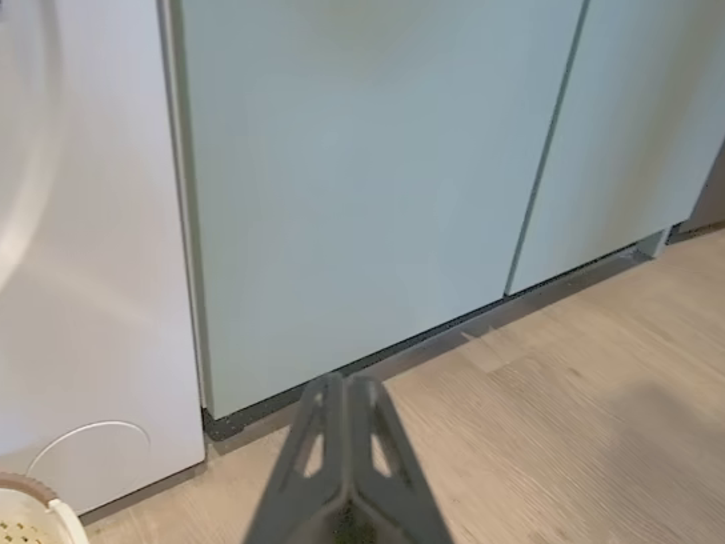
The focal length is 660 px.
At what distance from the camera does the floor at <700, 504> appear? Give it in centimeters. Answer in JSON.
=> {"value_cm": 70.4}
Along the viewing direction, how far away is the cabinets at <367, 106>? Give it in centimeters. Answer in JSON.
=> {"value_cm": 53.1}
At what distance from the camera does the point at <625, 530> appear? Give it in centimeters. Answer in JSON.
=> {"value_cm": 67.1}
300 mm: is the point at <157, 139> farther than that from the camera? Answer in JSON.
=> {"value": true}
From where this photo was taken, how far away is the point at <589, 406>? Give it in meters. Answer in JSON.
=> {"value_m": 0.821}
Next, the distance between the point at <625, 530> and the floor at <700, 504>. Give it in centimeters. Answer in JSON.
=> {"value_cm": 10.2}
